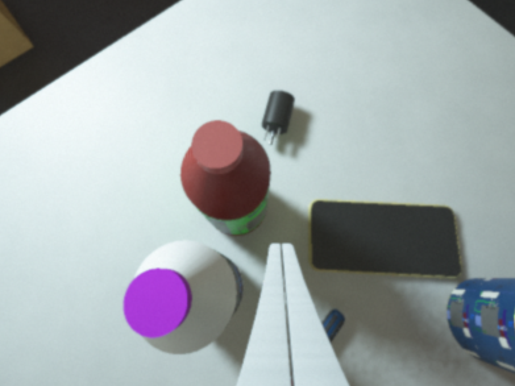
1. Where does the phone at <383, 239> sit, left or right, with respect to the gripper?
Right
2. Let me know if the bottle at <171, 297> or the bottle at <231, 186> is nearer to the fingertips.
The bottle at <171, 297>
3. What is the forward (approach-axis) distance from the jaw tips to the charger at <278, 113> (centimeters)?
26.4 cm
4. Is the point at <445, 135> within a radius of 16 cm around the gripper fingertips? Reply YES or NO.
NO
